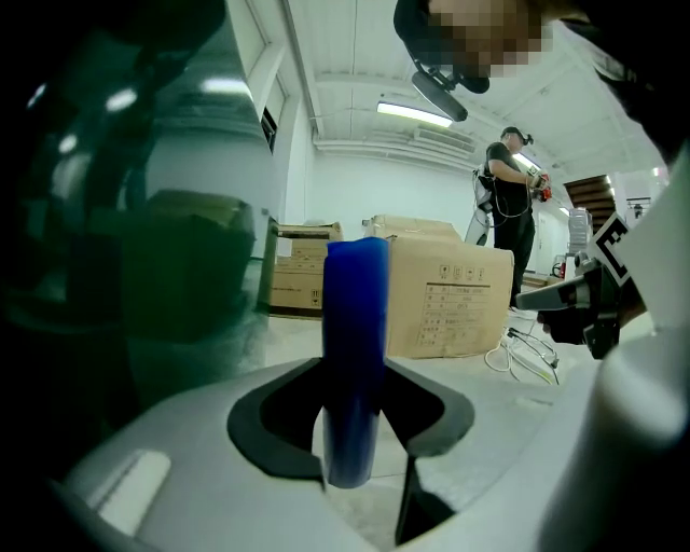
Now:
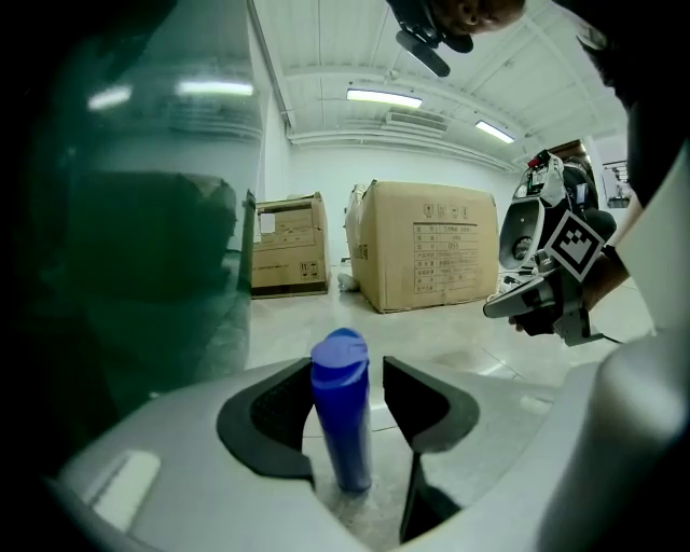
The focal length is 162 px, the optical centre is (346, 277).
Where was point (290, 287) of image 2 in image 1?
[300, 310]
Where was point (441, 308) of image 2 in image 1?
[440, 360]
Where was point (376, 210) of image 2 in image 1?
[392, 268]
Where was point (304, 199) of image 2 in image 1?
[322, 228]
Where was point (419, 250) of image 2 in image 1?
[428, 309]
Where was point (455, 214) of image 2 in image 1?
[470, 275]
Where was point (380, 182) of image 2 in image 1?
[399, 238]
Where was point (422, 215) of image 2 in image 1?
[437, 275]
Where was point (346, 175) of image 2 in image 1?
[368, 187]
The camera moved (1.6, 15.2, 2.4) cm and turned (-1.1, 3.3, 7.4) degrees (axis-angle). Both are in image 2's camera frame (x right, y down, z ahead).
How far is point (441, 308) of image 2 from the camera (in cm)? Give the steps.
In image 1: (440, 360)
Lens distortion: too large to triangulate
Estimated depth ~ 53.1 cm
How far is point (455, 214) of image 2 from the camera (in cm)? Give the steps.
In image 1: (470, 275)
Lens distortion: too large to triangulate
Estimated depth ~ 48.2 cm
